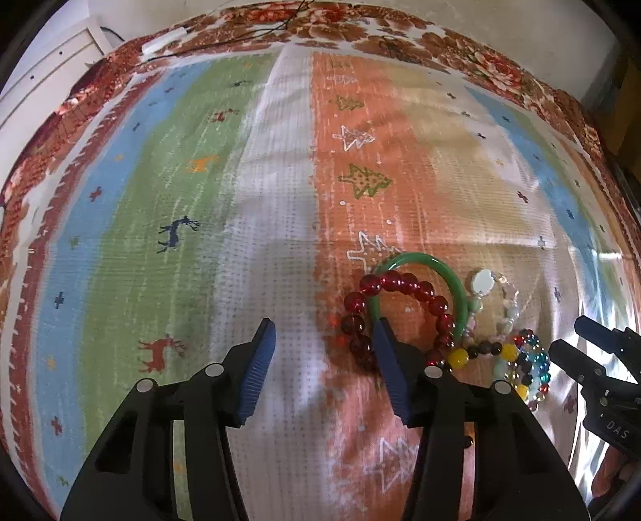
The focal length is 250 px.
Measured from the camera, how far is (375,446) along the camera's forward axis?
109 millimetres

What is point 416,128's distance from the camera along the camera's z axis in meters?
0.23

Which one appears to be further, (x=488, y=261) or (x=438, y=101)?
(x=438, y=101)

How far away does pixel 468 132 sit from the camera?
0.25 metres

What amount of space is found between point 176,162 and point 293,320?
180mm

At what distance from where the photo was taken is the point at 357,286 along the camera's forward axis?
6.01 inches

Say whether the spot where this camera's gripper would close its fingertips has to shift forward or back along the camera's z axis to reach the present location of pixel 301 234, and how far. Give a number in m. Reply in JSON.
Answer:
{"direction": "forward", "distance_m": 0.034}

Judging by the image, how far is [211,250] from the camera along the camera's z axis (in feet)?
0.49

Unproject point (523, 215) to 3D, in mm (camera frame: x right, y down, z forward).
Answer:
(211, -53, 196)

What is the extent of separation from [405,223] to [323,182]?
71 mm

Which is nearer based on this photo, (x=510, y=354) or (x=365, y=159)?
(x=510, y=354)

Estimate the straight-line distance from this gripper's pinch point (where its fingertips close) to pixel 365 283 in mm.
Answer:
35

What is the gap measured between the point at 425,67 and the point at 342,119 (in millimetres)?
356

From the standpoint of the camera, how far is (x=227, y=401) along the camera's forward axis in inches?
2.58

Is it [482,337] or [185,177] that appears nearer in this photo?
[482,337]

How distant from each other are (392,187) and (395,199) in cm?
1.3

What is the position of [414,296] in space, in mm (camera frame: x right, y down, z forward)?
(58, 21, 152)

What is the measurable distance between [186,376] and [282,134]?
215 mm

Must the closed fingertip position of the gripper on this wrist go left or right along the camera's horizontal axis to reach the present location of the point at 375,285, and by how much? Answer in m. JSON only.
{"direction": "right", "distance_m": 0.029}

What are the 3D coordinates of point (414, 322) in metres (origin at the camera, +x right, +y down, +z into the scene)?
(0.057, 0.037, 0.147)

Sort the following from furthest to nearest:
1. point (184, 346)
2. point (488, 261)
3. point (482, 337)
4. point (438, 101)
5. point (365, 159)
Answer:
point (438, 101) → point (365, 159) → point (488, 261) → point (482, 337) → point (184, 346)

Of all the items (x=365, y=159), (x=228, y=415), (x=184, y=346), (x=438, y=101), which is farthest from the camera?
(x=438, y=101)

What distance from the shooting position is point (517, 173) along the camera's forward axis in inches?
9.05

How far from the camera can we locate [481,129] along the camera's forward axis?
0.866 feet

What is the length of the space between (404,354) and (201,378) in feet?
0.24

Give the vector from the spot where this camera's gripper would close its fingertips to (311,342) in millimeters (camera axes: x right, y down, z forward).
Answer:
(-7, 9, 3)

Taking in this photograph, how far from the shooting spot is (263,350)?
0.10 meters
